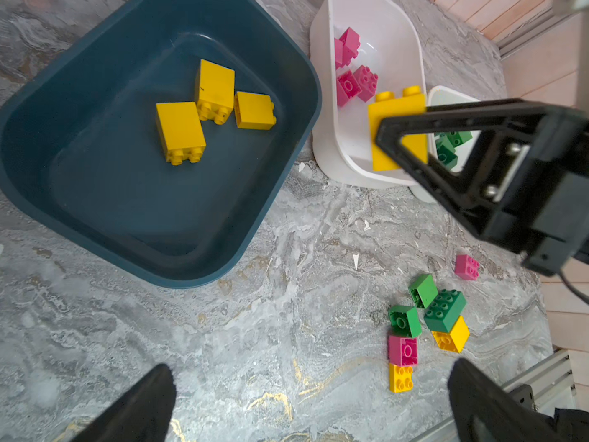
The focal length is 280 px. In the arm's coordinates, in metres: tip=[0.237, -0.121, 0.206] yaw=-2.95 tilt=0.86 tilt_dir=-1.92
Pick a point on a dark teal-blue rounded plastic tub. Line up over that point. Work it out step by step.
Dark teal-blue rounded plastic tub: at (169, 221)
Spot straight below the gripper: (197, 324)
Offset right in the image ≈ -0.034 m
Offset up in the image ≈ 0.084 m
Image right, in the arm's axes = (cos(yaw), sin(yaw)) = (cos(-2.95), sin(-2.95)) = (-0.982, -0.190)
Image up, in the arm's axes = (-sin(yaw), cos(yaw)) = (0.190, -0.982)
Move = offset right × image right + offset up × image up = -0.034 × (-0.982, -0.190) + 0.084 × (0.190, -0.982) = (0.049, -0.076) m
Goal = tip + move = (0.237, -0.121) + (0.049, -0.076) = (0.286, -0.197) m
Distance to move = √(0.049² + (-0.076)²) = 0.090 m
Lined up already (within 0.02 m)? 0.090 ≥ 0.02, so no
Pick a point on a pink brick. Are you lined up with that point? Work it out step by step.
Pink brick: at (364, 76)
Spot straight below the gripper: (197, 324)
Offset right in the image ≈ 0.189 m
Offset up in the image ≈ 0.297 m
Image right, in the arm's axes = (cos(yaw), sin(yaw)) = (cos(-2.95), sin(-2.95)) = (-0.982, -0.190)
Image up, in the arm's axes = (-sin(yaw), cos(yaw)) = (0.190, -0.982)
Move = offset right × image right + offset up × image up = 0.189 × (-0.982, -0.190) + 0.297 × (0.190, -0.982) = (-0.129, -0.328) m
Goal = tip + move = (0.237, -0.121) + (-0.129, -0.328) = (0.108, -0.449) m
Distance to move = √((-0.129)² + (-0.328)²) = 0.352 m
Lined up (within 0.02 m)? 0.352 ≥ 0.02, so no
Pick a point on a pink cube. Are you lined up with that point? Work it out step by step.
Pink cube: at (403, 357)
Spot straight below the gripper: (197, 324)
Offset right in the image ≈ 0.251 m
Offset up in the image ≈ -0.052 m
Image right, in the arm's axes = (cos(yaw), sin(yaw)) = (cos(-2.95), sin(-2.95)) = (-0.982, -0.190)
Image up, in the arm's axes = (-sin(yaw), cos(yaw)) = (0.190, -0.982)
Move = offset right × image right + offset up × image up = 0.251 × (-0.982, -0.190) + (-0.052) × (0.190, -0.982) = (-0.256, 0.003) m
Goal = tip + move = (0.237, -0.121) + (-0.256, 0.003) = (-0.019, -0.118) m
Distance to move = √((-0.256)² + 0.003²) = 0.256 m
Lined up (within 0.02 m)? 0.256 ≥ 0.02, so no
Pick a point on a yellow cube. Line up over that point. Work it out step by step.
Yellow cube: at (177, 122)
Spot straight below the gripper: (197, 324)
Offset right in the image ≈ -0.037 m
Offset up in the image ≈ 0.159 m
Image right, in the arm's axes = (cos(yaw), sin(yaw)) = (cos(-2.95), sin(-2.95)) = (-0.982, -0.190)
Image up, in the arm's axes = (-sin(yaw), cos(yaw)) = (0.190, -0.982)
Move = offset right × image right + offset up × image up = -0.037 × (-0.982, -0.190) + 0.159 × (0.190, -0.982) = (0.067, -0.149) m
Goal = tip + move = (0.237, -0.121) + (0.067, -0.149) = (0.304, -0.270) m
Distance to move = √(0.067² + (-0.149)²) = 0.163 m
Lined up already (within 0.02 m)? 0.163 ≥ 0.02, so no
